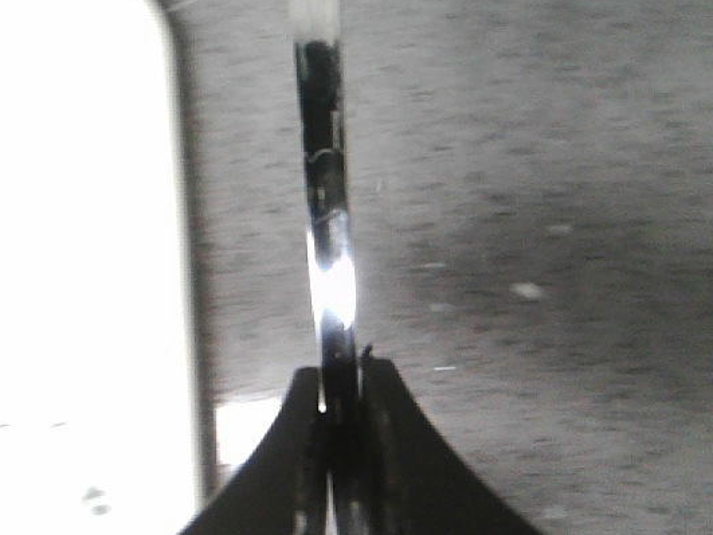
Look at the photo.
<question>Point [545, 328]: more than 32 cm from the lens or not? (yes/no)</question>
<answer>No</answer>
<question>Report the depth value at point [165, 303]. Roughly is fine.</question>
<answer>23 cm</answer>
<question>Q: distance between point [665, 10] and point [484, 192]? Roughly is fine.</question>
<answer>8 cm</answer>
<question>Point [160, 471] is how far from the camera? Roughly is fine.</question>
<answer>23 cm</answer>
